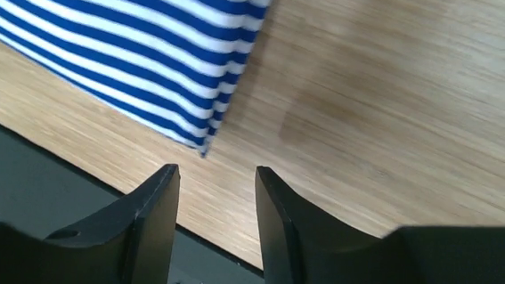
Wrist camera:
> Is the cloth near (142, 10) sitting left or right of the fingertips? Format: JSON
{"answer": "left"}
> how far ahead along the gripper direction is the cloth near (142, 10)
Measure in inches. Format: JSON
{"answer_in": 1.6}
